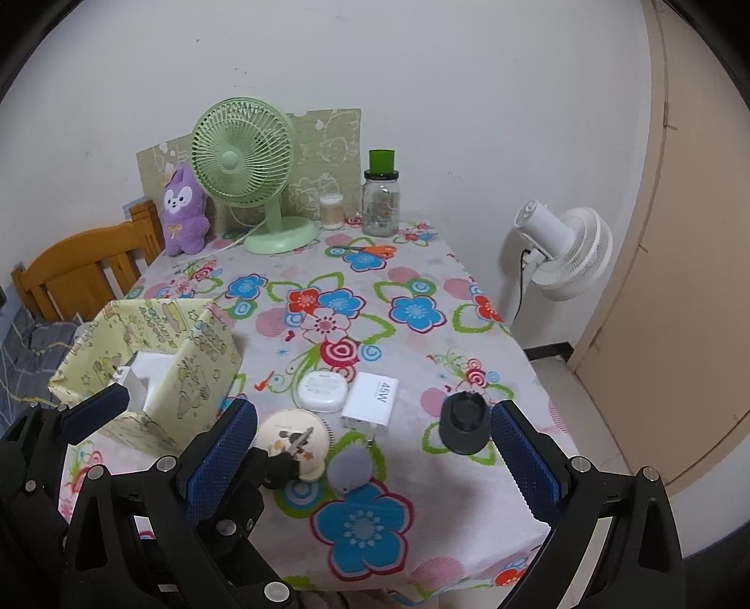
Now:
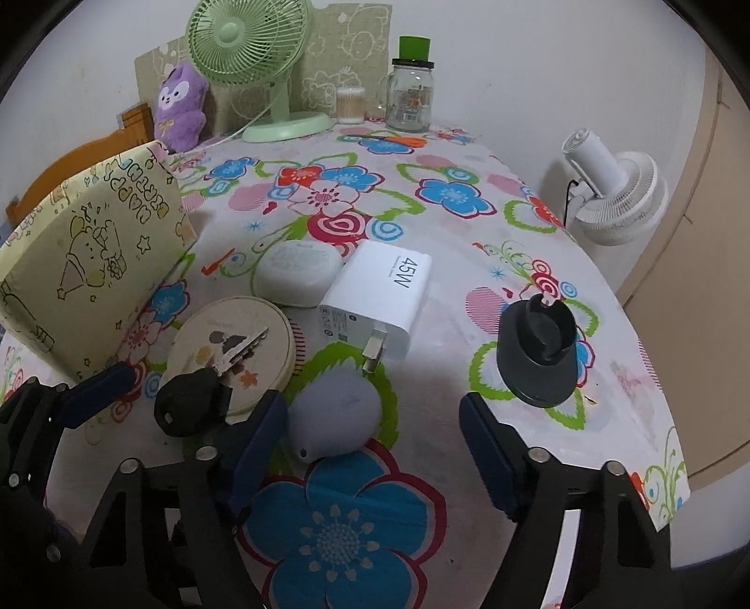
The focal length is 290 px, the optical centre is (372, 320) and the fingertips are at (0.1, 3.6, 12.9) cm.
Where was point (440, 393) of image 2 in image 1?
[407, 453]
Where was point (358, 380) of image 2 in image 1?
[364, 451]
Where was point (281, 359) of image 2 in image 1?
[323, 443]
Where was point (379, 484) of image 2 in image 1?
[379, 499]
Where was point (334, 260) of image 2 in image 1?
[344, 386]
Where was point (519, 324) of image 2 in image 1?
[451, 411]
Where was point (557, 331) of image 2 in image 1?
[476, 411]
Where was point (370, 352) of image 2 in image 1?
[369, 437]
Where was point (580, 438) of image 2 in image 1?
[491, 470]
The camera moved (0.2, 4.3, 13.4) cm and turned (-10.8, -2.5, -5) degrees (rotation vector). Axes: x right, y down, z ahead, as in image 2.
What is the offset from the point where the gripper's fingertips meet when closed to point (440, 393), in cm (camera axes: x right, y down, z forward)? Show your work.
Match in image 1: (407, 453)
Lens distortion: small
With the camera's turn undone = (407, 453) rotated by (10.8, 2.5, 5) degrees = (408, 395)
Shift in x = 408 - 440 = -32 px
Pixels from centre = 408 - 372 = 36 px
Depth = (focal length * move right - pixels from centre * move ahead) / shift = (290 * 0.2 - 36 * 13.4) / (-32) = (58 - 482.4) / (-32) = -424.4 / (-32) = 13.3 cm
Right of the camera ~ 3.2 cm
Down from the camera ~ 3.5 cm
From the fingertips = (right, down, depth) - fingertips = (3.2, 3.5, 13.3) - (0.1, 3.6, 12.9) = (3.1, -0.1, 0.4) cm
Would closing now pinch that exact spot? maybe
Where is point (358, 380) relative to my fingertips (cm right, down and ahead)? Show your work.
Match in image 1: (364, 451)
Lens distortion: too large to triangulate
Estimated depth ~ 12.6 cm
Right of the camera = (x - centre x) * depth / focal length = (358 - 372) * 12.6 / 290 = -0.6 cm
Down from the camera = (y - centre y) * depth / focal length = (380 - 320) * 12.6 / 290 = 2.6 cm
From the fingertips = (right, down, depth) - fingertips = (-0.6, 2.6, 12.6) - (0.1, 3.6, 12.9) = (-0.7, -1.0, -0.3) cm
Would closing now pinch that exact spot? maybe
